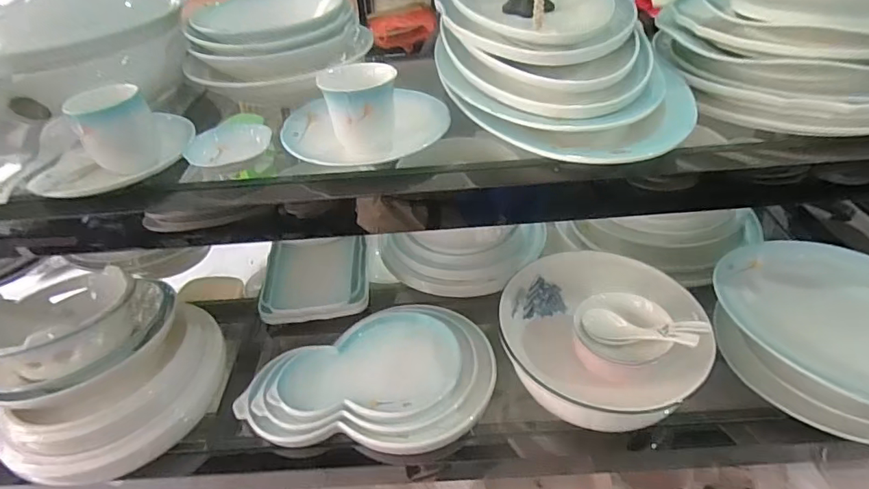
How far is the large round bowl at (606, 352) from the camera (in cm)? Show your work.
Endpoints: (500, 340), (715, 340)
True size: about 28.9 cm
Size in the image = 715 - 500 = 215 px
Focal length: about 500 px
Distance from the camera = focal length * true size / size in the image = 500 * 28.9 / 215 = 67.2 cm
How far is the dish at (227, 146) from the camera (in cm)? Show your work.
Endpoints: (182, 155), (272, 134)
True size: about 10.5 cm
Size in the image = sqrt((272 - 182)^2 + (155 - 134)^2) = 92 px
Distance from the camera = focal length * true size / size in the image = 500 * 10.5 / 92 = 57.1 cm
